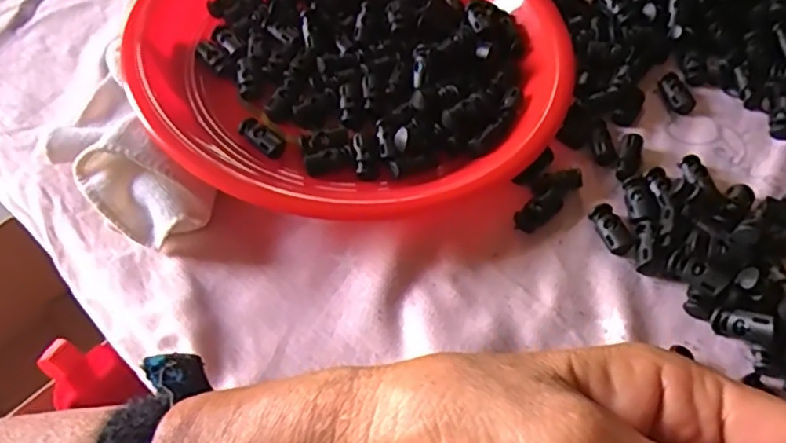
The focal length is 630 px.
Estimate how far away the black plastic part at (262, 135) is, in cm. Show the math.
Edge pixels: (242, 122), (283, 153)
Real size: about 2.9 cm
Size in pixels = sqrt((283 - 242)^2 + (153 - 122)^2) = 51 px
Distance = focal length * real size / size in pixels = 630 * 2.9 / 51 = 35.8 cm
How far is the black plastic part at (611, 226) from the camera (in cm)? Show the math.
Edge pixels: (595, 206), (628, 252)
Real size: about 3.0 cm
Size in pixels = sqrt((628 - 595)^2 + (252 - 206)^2) = 57 px
Distance = focal length * real size / size in pixels = 630 * 3.0 / 57 = 33.2 cm
